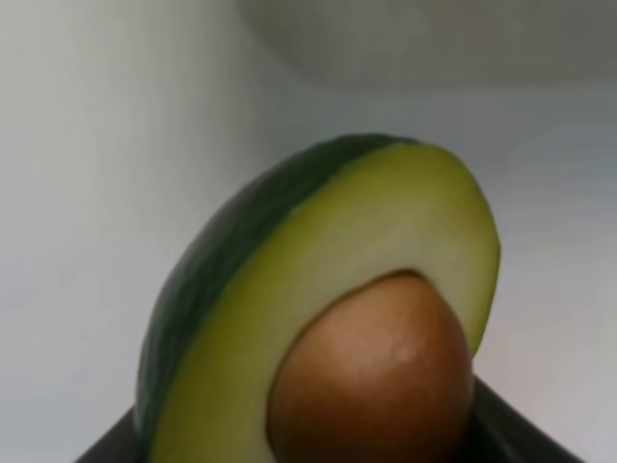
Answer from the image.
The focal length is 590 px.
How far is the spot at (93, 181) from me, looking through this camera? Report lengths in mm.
162 millimetres
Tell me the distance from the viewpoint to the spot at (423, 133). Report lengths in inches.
6.3 inches
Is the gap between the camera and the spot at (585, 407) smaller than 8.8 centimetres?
no
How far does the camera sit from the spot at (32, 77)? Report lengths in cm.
15.4 centimetres
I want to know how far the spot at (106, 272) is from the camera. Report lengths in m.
0.169 metres
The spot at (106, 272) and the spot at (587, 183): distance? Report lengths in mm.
140 millimetres
